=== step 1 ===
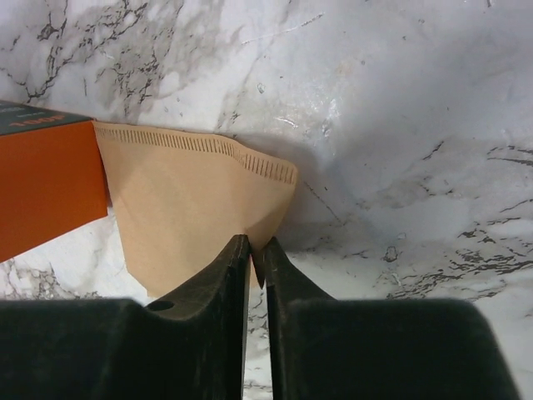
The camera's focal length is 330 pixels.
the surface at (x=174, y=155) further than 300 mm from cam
no
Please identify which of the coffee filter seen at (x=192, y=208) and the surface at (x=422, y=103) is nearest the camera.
the surface at (x=422, y=103)
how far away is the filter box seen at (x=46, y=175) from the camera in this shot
145 mm
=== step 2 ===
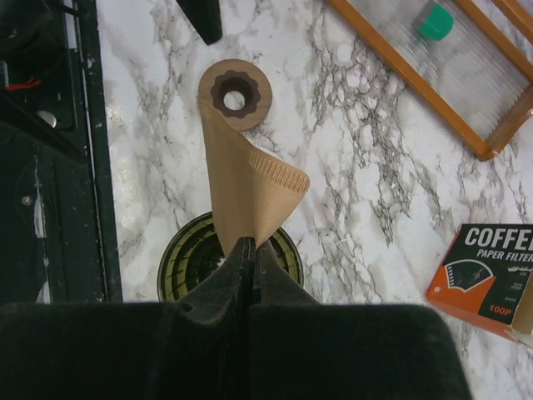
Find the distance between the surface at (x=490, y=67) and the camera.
541 mm
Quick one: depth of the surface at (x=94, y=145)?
429 mm
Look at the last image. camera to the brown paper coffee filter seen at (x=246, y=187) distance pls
136 mm
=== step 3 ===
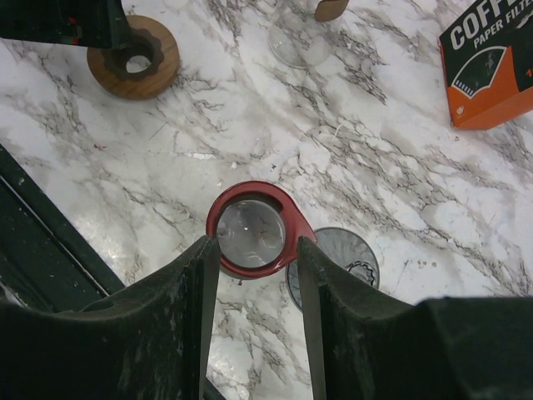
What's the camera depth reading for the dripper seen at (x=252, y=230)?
242 mm
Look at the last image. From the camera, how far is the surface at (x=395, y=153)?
408 mm
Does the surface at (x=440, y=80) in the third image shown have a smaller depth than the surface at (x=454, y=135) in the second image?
yes
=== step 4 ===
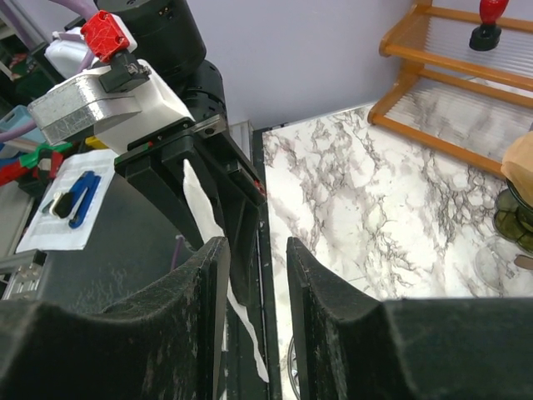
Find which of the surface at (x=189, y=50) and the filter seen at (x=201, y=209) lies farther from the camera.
the surface at (x=189, y=50)
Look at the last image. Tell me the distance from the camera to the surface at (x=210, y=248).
124 mm
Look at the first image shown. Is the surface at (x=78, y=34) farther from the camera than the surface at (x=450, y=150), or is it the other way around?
the surface at (x=78, y=34)
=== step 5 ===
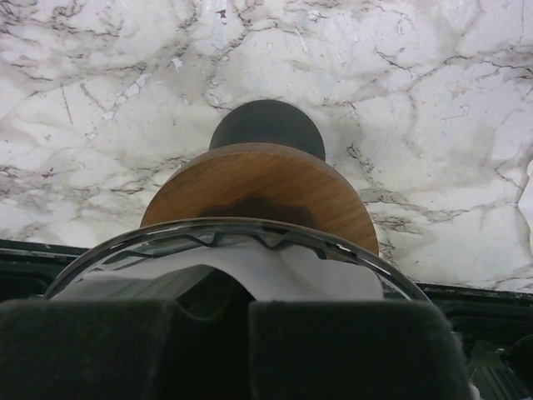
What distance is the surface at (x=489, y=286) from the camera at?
313 mm
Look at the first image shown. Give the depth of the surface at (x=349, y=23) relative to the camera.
99 mm
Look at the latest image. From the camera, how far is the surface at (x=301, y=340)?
30 mm
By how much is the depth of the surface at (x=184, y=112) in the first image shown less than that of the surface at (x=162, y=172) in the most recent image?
136 mm
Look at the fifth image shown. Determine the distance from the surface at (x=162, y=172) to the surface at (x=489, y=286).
325 mm
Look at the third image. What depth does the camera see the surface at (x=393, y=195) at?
398 mm
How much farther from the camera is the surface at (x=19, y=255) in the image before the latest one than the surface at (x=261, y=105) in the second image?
299 mm
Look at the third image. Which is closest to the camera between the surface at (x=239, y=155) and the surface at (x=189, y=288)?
the surface at (x=189, y=288)
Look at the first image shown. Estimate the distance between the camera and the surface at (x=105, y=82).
151 mm
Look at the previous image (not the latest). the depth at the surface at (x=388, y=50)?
576 mm
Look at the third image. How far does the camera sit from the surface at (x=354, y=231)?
385 mm
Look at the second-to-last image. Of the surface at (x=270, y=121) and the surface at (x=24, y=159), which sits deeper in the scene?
the surface at (x=24, y=159)
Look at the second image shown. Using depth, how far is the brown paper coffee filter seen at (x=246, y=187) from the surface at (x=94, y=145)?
374 mm
